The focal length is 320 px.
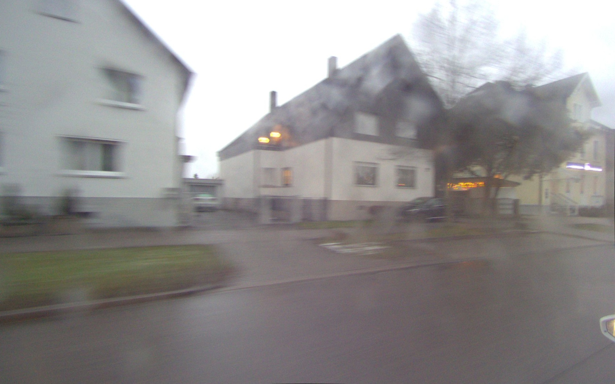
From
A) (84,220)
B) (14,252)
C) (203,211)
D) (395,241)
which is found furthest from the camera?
(203,211)

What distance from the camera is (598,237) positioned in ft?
43.7

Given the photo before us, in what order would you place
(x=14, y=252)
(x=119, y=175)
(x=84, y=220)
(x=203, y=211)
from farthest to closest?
(x=203, y=211), (x=119, y=175), (x=84, y=220), (x=14, y=252)

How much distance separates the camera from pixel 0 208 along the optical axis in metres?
10.6

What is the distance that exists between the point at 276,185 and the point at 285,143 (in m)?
3.02

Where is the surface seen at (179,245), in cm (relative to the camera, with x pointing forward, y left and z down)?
(796, 329, 124)

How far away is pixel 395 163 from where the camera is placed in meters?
19.6

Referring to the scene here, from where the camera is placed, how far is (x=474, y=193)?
23413 mm

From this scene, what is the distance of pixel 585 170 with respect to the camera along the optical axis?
31.9 m

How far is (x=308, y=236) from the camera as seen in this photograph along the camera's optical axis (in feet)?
35.4

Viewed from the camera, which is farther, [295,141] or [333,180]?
[295,141]

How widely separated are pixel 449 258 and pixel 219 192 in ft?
85.7

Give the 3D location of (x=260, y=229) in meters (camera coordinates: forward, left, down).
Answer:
(11.99, 1.86, 1.28)

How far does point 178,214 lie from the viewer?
44.1ft

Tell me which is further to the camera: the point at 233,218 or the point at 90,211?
the point at 233,218

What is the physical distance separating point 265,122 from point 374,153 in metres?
8.00

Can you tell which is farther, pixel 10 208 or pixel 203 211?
pixel 203 211

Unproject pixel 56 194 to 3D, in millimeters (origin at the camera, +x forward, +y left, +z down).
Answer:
(11225, 9001, 4)

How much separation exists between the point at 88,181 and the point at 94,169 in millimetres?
507

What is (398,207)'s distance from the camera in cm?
1795

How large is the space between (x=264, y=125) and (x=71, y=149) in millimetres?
12034

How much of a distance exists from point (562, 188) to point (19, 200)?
38.6 metres

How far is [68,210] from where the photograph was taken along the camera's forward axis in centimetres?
1097
